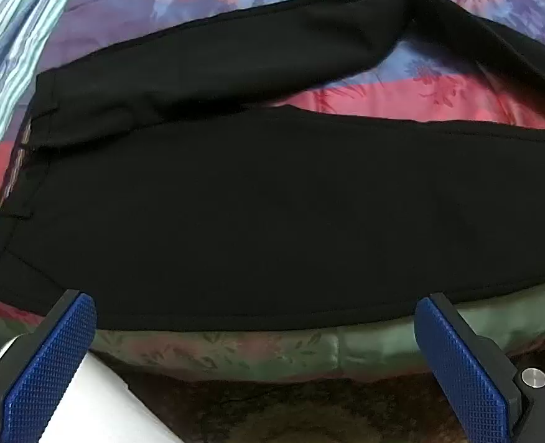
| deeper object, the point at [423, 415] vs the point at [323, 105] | point at [423, 415] |
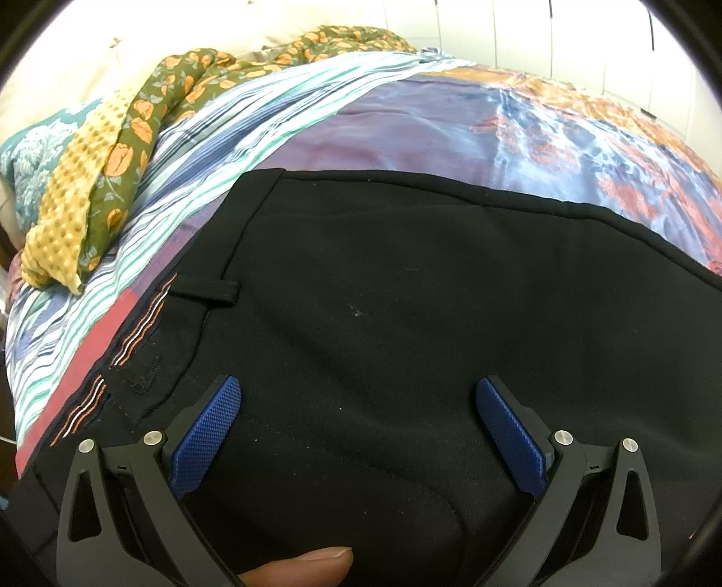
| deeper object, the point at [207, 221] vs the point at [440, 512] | point at [207, 221] |
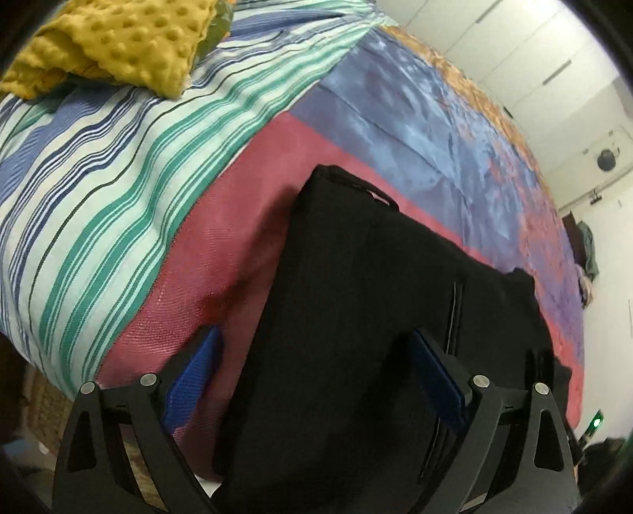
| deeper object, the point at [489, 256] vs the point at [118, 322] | point at [489, 256] |
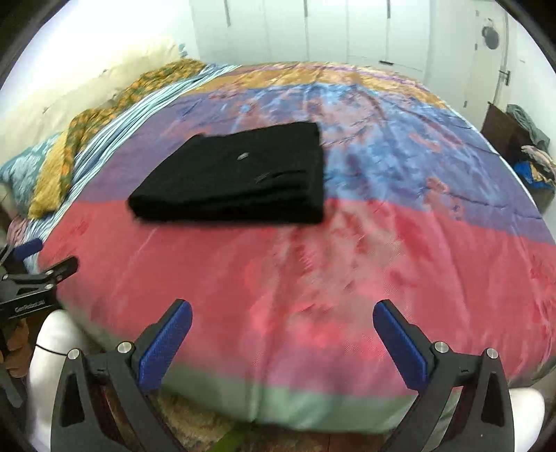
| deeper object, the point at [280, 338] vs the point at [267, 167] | point at [267, 167] |
